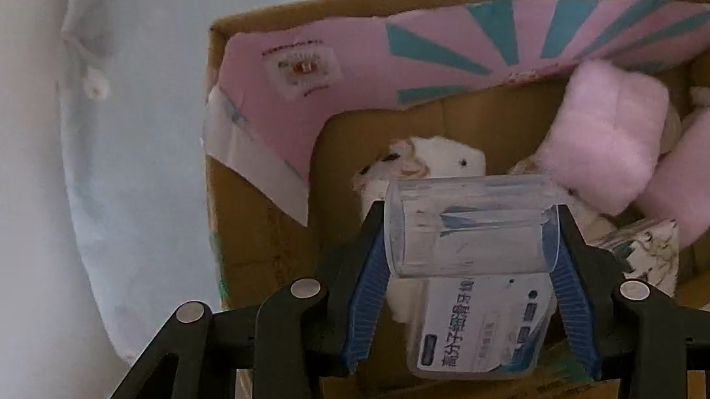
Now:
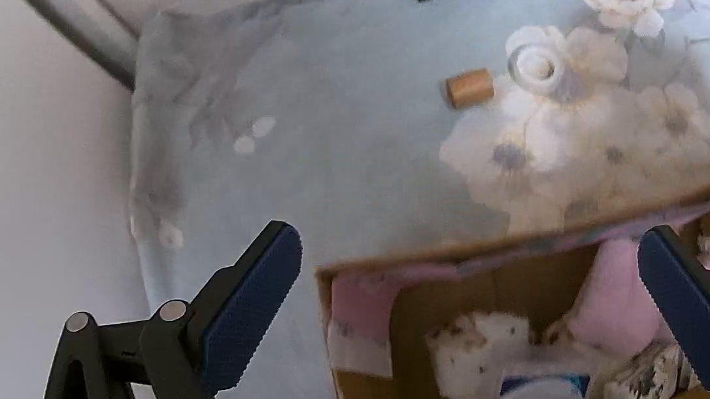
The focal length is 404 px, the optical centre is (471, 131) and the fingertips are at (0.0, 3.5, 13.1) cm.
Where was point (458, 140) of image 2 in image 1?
out of view
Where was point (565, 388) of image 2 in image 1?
[531, 237]
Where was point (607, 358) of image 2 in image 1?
[584, 208]
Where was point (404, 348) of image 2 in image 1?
[326, 194]
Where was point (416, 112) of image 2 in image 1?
out of view
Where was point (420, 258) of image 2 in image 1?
[342, 4]
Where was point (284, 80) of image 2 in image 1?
out of view
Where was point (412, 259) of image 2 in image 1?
[332, 5]
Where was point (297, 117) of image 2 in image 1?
out of view
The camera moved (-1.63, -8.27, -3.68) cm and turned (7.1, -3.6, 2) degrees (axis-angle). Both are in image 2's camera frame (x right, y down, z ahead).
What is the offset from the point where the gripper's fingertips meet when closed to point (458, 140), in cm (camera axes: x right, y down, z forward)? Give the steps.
Same point in image 1: out of view, so can't triangulate
Depth by eye ≈ 30.0 cm
Right of the camera = (x - centre x) * depth / focal length = (458 - 471) * 30.0 / 404 = -1.0 cm
Down from the camera = (y - centre y) * depth / focal length = (140 - 131) * 30.0 / 404 = 0.7 cm
From the fingertips = (right, down, depth) - fingertips = (-1.0, 0.7, 30.0) - (0.0, 3.5, 13.1) = (-1.0, -2.8, 16.9) cm
Between the fingers? no
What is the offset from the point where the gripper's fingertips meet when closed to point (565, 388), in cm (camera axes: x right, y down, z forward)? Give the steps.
Same point in image 1: (531, 237)
Lens distortion: too large to triangulate
Depth by eye ≈ 19.4 cm
Right of the camera ≈ 5.4 cm
Down from the camera ≈ 14.8 cm
From the fingertips = (right, down, depth) - fingertips = (5.4, 14.8, 19.4) - (0.0, 3.5, 13.1) = (5.4, 11.3, 6.3) cm
Between the fingers? no
